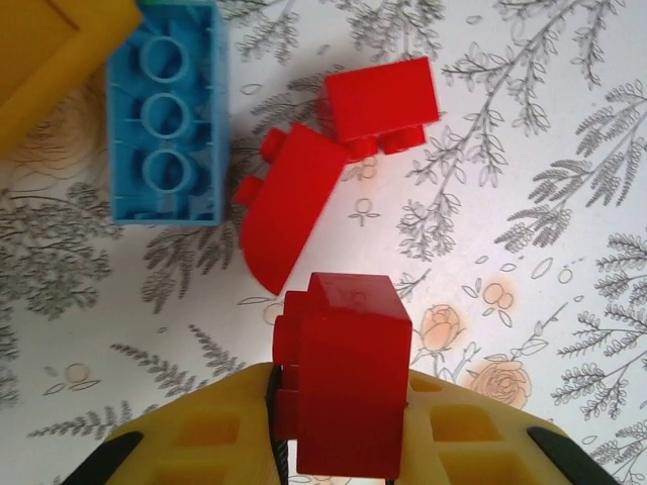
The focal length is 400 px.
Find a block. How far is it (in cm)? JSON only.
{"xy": [286, 204], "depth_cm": 11.3}
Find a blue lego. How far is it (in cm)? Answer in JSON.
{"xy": [169, 128], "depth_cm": 12.1}
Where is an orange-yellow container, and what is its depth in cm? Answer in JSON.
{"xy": [55, 40], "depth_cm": 9.8}
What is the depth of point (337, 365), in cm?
6.9
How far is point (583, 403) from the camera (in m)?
0.17
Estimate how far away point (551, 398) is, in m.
0.17
